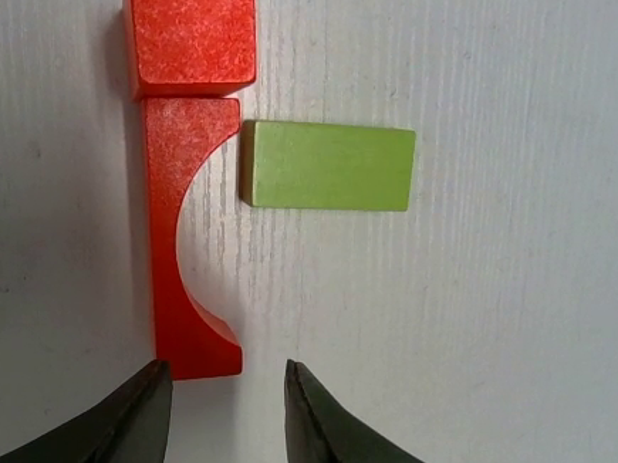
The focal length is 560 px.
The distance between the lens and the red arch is 14 centimeters.
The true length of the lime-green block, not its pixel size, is 5 centimeters.
